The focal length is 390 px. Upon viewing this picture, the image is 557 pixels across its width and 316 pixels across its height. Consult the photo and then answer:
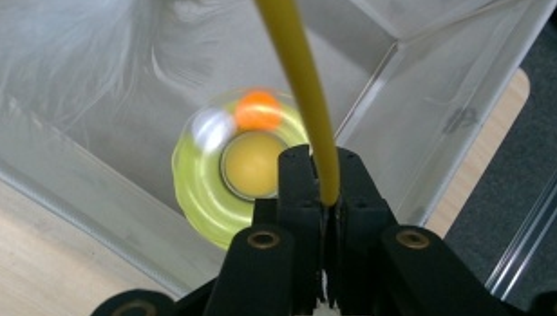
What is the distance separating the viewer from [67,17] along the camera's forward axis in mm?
346

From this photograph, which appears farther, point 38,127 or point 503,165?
point 503,165

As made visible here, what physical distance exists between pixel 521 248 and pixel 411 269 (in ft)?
4.31

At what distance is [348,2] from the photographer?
38.9 centimetres

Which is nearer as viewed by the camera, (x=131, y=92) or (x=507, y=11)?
(x=507, y=11)

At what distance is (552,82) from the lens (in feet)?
3.81

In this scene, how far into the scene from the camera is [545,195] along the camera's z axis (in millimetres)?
1160

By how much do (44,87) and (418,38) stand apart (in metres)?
0.34

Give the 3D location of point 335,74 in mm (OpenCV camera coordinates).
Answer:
(57, -83, 389)

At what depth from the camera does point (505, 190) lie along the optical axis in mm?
1140

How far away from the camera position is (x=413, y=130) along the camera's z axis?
268mm

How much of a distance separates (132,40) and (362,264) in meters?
0.34

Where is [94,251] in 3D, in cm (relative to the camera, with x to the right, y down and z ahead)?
(-16.5, 8.4, 35.4)

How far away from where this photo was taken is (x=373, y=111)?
37.0 centimetres

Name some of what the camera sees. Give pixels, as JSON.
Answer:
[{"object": "yellow toy", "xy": [246, 167]}]

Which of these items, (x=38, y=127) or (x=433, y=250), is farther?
(x=38, y=127)

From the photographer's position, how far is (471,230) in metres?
1.13

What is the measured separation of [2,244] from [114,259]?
0.308 ft
